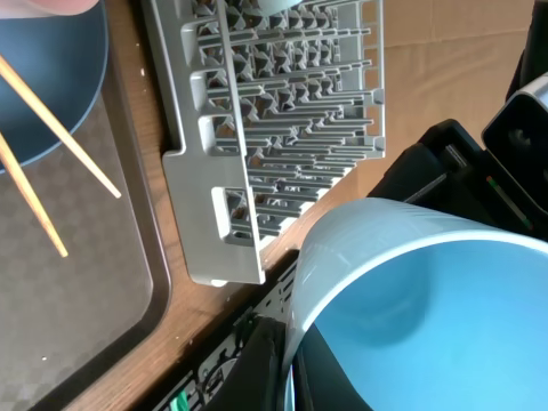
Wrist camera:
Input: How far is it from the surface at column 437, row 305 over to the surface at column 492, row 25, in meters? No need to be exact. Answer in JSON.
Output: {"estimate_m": 0.75}
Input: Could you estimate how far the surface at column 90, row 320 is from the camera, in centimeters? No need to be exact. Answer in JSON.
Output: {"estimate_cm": 33}
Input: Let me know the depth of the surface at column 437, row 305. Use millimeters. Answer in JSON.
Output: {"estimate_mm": 138}
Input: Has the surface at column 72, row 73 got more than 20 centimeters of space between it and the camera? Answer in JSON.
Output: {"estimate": true}
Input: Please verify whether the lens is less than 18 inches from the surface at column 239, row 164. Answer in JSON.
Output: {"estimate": true}
